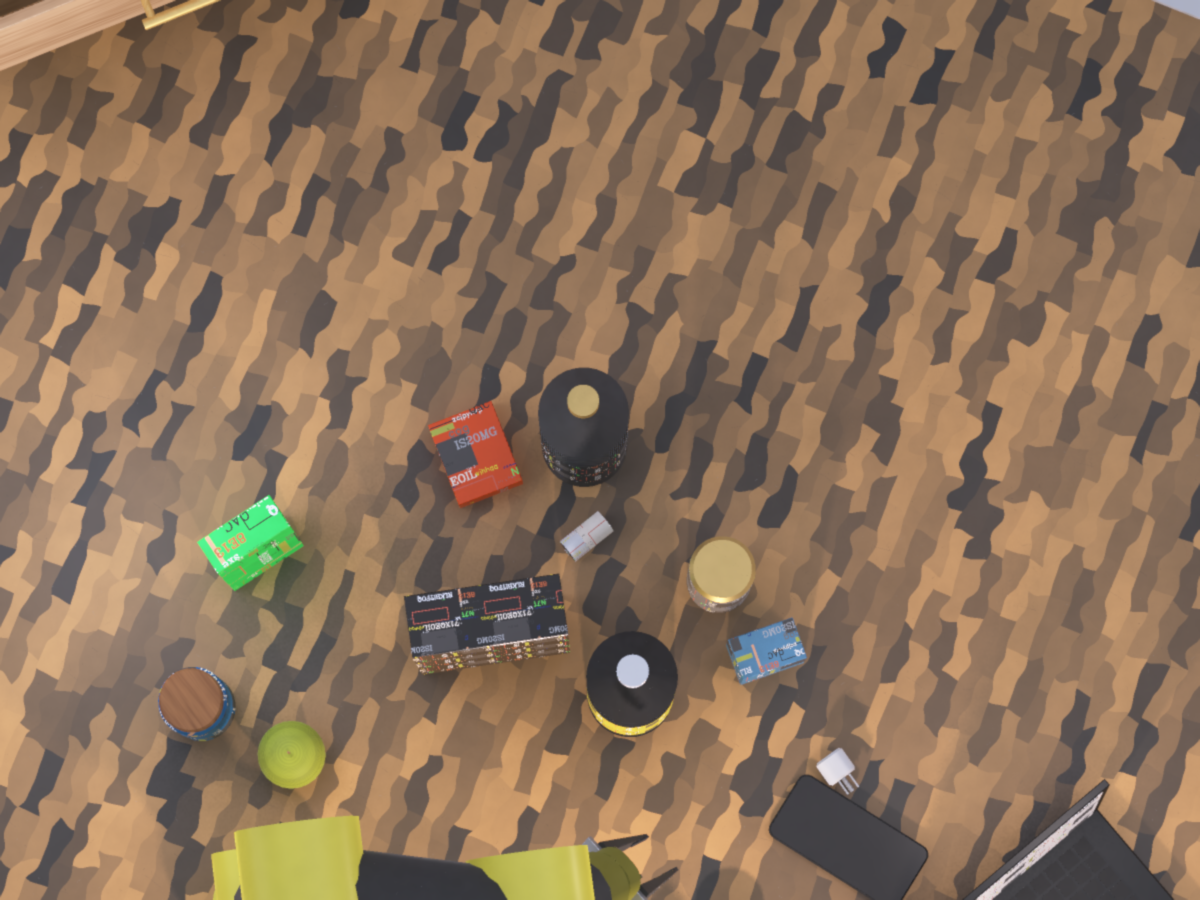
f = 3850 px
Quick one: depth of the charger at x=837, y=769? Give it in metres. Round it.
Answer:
3.9
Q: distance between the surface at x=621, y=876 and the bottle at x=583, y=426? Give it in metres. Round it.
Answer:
0.4
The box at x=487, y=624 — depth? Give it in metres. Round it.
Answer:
3.7
